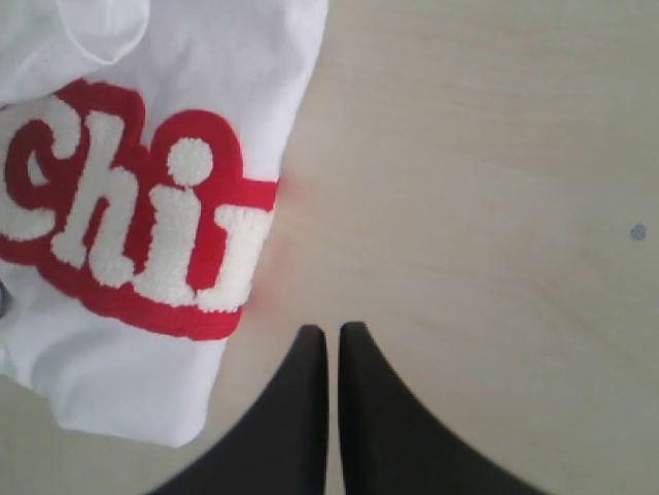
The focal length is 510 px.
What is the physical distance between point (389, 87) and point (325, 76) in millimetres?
28

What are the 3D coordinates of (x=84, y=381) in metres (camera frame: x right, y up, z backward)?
(-0.116, -0.074, -0.244)

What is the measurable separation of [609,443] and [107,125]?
22.9 centimetres

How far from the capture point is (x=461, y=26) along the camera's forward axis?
178mm

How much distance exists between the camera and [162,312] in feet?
0.699

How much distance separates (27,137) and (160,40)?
8.4 centimetres

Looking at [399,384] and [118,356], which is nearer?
[399,384]

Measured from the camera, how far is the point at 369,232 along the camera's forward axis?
198 mm

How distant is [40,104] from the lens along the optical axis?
242 millimetres

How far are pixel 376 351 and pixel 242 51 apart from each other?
0.146 metres

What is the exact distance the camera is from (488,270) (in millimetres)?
178

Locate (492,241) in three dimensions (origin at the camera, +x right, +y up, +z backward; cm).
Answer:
(5.7, -0.6, -17.7)

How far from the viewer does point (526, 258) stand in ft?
0.565

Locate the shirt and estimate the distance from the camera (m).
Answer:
(133, 205), 0.218 m

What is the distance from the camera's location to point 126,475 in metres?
0.273

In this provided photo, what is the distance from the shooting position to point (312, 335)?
0.110 m

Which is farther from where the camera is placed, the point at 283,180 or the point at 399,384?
the point at 283,180

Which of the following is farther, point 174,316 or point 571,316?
point 174,316
